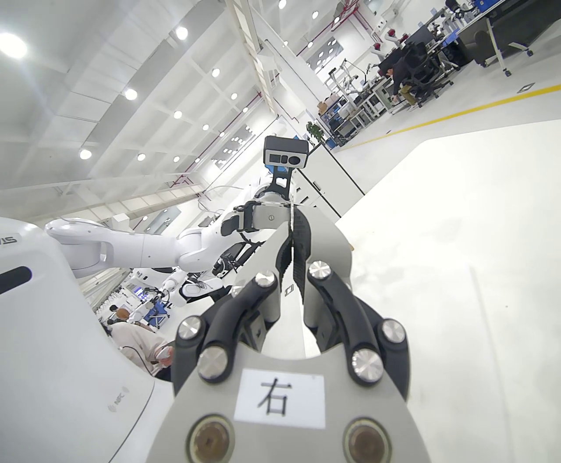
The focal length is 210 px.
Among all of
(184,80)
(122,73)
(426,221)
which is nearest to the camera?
(426,221)

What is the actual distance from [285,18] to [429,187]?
19.835ft

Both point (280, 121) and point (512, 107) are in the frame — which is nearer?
point (512, 107)

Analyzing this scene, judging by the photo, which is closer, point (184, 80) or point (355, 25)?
point (184, 80)

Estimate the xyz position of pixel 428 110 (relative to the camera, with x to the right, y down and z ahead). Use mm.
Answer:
(2306, -1700, 3290)

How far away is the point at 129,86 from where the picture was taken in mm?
3245

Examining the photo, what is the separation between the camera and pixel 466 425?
153 millimetres

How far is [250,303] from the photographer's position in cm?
7.5

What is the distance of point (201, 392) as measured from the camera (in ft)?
0.164

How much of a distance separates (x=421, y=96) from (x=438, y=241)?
15.754ft

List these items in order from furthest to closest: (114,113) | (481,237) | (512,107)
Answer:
(114,113)
(512,107)
(481,237)

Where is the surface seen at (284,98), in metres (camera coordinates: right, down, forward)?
(-0.012, -3.379, 5.959)

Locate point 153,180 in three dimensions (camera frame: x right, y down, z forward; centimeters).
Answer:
(-371.9, -103.6, 576.8)

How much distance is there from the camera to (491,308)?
8.24 inches

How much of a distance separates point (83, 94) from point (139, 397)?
4.172m

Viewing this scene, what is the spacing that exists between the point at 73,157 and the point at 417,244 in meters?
5.155

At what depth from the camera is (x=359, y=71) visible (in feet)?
18.628

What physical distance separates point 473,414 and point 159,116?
559.3cm

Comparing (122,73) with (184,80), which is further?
(184,80)

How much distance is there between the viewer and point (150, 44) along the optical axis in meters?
2.922

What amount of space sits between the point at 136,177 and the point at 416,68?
649.4cm

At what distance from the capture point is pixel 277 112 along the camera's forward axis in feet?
19.870

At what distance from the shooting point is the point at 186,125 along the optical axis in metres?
5.226
